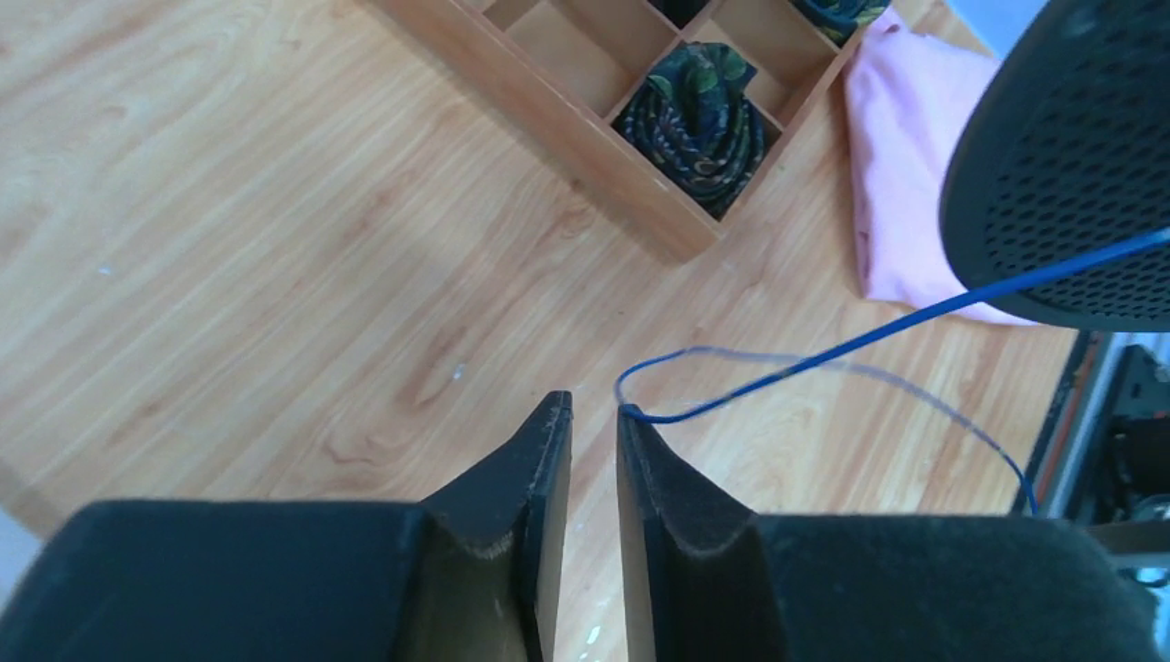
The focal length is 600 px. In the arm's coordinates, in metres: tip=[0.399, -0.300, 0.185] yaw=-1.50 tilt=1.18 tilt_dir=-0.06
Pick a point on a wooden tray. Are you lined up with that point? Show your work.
Wooden tray: pixel (558, 55)
Where the gripper would land, going straight down: (488, 461)
Offset right in the picture ≈ 0.021 m
Offset up in the picture ≈ 0.246 m
Picture right, in the arm's axes = (cos(yaw), sin(yaw)) = (cos(-1.50), sin(-1.50)) = (0.071, -0.997)
Picture up, in the arm's axes = (-sin(yaw), cos(yaw)) = (0.997, 0.071)
Move = offset right × picture right + offset up × picture up = 0.021 × (0.071, -0.997) + 0.246 × (0.997, 0.071) = (0.247, -0.003) m
New position = tip + move = (0.399, -0.300) + (0.247, -0.003) = (0.646, -0.303) m
Distance to move = √(0.247² + (-0.003)²) = 0.247 m
Lined up (within 0.02 m)? 0.247 ≥ 0.02, so no
